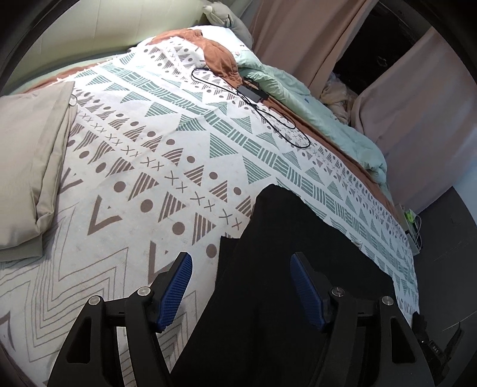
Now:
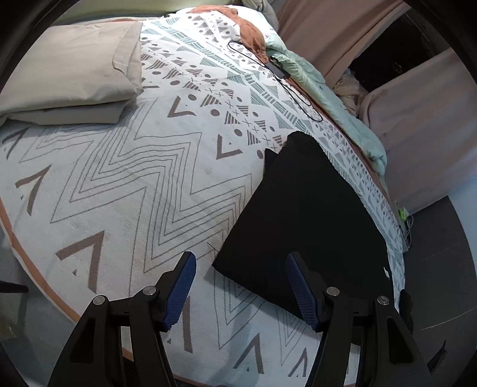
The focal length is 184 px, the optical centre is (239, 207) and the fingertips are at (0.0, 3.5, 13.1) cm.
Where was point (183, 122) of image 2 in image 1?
[105, 238]
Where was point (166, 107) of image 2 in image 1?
[86, 219]
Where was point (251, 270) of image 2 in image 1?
out of view
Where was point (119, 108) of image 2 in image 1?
[38, 241]
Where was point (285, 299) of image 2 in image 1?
out of view
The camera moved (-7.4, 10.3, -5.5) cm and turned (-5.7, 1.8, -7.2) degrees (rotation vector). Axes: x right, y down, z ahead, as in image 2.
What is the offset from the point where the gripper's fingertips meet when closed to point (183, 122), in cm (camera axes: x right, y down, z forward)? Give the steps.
In image 1: (105, 238)
Lens distortion: too large to triangulate
Depth ≈ 20.0 cm
Right of the camera ≈ -6.9 cm
Down from the camera ≈ -10.4 cm
From the fingertips = (right, down, depth) - fingertips = (-6.9, -10.4, 20.0) - (0.0, 3.5, 13.1) = (-6.9, -13.9, 6.9) cm
If I closed now, would that point be between the fingertips? no
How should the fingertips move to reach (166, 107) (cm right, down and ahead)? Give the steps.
In image 1: (86, 219)
Lens distortion: too large to triangulate
Depth ≈ 19.4 cm
Right of the camera ≈ -9.2 cm
Down from the camera ≈ -12.7 cm
From the fingertips = (right, down, depth) - fingertips = (-9.2, -12.7, 19.4) - (0.0, 3.5, 13.1) = (-9.2, -16.2, 6.3) cm
If I closed now, would that point be between the fingertips? no
